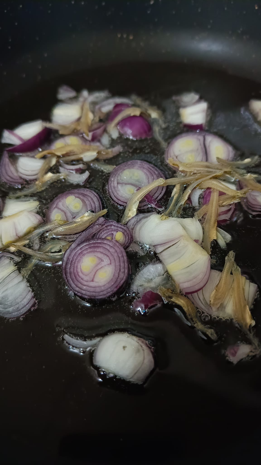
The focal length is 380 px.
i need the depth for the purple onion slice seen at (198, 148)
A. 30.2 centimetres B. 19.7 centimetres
B

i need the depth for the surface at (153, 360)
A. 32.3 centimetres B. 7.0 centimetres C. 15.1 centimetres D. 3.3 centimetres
C

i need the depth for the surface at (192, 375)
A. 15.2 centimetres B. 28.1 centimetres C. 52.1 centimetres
A

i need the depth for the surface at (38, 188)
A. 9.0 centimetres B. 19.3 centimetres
B

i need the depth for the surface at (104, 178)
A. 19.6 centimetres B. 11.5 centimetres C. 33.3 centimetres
A

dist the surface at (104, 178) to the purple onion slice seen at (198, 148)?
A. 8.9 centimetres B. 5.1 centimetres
B

